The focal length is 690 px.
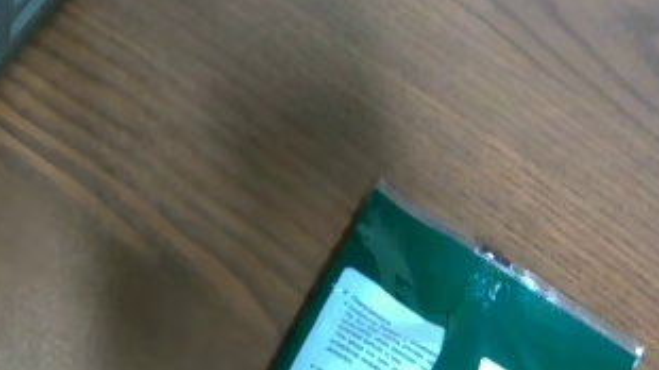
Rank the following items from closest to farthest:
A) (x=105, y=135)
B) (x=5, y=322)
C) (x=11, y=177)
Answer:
(x=5, y=322) → (x=11, y=177) → (x=105, y=135)

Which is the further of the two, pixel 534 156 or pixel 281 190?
pixel 534 156

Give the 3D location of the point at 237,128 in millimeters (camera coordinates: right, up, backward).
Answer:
(-42, 25, -312)

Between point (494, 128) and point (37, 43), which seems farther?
point (494, 128)

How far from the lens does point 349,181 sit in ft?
1.059

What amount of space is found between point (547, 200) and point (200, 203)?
0.557ft

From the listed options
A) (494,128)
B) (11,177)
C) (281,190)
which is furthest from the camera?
(494,128)

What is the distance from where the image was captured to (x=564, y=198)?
36.2cm

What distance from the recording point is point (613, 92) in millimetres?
395

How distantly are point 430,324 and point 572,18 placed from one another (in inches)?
7.74

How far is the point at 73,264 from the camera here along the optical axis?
26.5cm

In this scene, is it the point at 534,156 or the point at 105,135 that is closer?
the point at 105,135

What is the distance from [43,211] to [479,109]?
214 mm

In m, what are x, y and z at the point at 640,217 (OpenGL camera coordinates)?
(0.150, -0.018, -0.374)

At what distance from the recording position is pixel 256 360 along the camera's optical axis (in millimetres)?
279

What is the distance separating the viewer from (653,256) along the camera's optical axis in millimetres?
368

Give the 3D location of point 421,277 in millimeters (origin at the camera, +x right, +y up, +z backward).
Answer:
(38, -40, -310)

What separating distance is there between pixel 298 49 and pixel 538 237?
5.65 inches

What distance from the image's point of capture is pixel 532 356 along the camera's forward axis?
12.20 inches

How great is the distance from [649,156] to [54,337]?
307mm

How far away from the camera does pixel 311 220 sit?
0.310 metres

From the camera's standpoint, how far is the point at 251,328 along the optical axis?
0.928 feet

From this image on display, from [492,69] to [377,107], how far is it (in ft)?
0.224
